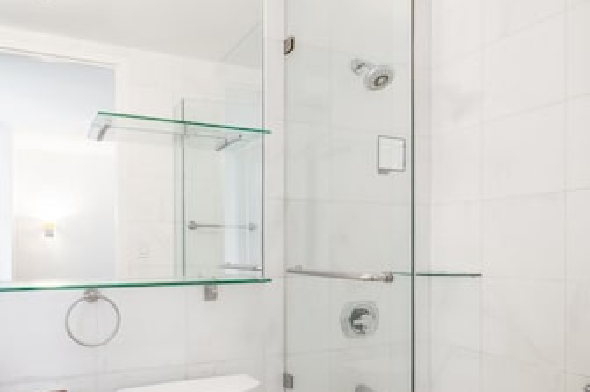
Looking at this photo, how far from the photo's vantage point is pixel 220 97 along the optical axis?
1548mm

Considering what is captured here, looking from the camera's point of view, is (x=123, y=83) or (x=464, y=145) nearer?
(x=123, y=83)

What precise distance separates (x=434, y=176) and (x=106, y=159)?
1.34m

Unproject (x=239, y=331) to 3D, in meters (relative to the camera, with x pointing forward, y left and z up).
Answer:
(1.48, 0.19, -0.46)

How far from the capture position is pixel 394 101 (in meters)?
1.25

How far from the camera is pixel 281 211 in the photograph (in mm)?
1630

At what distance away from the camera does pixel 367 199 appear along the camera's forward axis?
1316 mm

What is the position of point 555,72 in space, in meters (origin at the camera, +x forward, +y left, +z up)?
(1.64, -0.79, 0.36)

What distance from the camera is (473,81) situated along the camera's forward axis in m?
1.90

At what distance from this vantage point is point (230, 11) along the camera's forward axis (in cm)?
163

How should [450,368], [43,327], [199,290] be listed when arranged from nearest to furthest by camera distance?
[43,327], [199,290], [450,368]

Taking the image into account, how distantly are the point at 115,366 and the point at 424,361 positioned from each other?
127cm

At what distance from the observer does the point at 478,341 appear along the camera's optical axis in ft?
5.74

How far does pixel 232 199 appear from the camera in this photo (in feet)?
5.06

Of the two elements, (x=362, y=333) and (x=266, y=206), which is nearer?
(x=362, y=333)

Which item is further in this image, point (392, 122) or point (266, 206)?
point (266, 206)

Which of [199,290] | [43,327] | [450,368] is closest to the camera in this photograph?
[43,327]

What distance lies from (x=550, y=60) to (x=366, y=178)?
2.54 ft

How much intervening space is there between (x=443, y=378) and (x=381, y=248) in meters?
0.93

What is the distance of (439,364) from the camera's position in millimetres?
1874

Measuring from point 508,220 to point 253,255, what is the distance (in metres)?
0.89

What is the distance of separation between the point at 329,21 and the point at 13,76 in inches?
37.4

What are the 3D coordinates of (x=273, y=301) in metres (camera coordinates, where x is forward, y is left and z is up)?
(1.57, 0.08, -0.37)
